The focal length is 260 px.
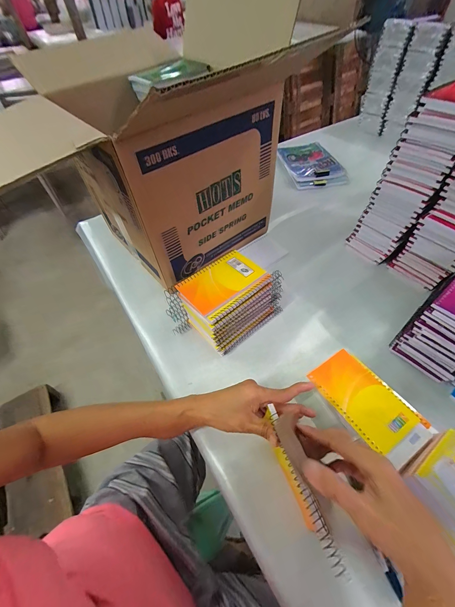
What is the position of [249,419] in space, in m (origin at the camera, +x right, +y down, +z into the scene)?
(0.027, 0.142, 0.314)

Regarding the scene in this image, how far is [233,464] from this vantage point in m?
0.345

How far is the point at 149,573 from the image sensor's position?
0.342 meters

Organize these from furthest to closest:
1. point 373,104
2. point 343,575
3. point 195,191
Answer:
point 373,104 > point 195,191 > point 343,575

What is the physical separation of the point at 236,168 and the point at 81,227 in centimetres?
54.1

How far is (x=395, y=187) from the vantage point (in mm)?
464

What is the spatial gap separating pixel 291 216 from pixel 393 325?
0.368 meters

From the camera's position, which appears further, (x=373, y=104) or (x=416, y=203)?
(x=373, y=104)

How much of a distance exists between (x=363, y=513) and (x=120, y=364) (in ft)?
4.455

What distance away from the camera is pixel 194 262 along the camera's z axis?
52.5 cm

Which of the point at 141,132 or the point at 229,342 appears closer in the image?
the point at 141,132

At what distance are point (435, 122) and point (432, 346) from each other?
338 mm

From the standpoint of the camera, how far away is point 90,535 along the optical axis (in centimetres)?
35.5

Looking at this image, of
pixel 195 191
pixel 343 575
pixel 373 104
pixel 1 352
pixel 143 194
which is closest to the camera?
pixel 343 575

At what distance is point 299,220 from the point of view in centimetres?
66.7

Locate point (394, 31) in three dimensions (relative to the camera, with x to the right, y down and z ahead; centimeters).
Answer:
(53.3, -86.8, 81.4)

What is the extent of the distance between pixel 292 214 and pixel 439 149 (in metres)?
0.326

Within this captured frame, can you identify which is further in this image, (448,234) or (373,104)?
(373,104)

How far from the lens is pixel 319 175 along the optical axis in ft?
2.538

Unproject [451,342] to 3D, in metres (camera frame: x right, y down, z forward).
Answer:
(0.322, 0.056, 0.368)

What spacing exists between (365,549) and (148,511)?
335 mm

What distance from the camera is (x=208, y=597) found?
0.379 meters

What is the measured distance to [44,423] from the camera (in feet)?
1.073
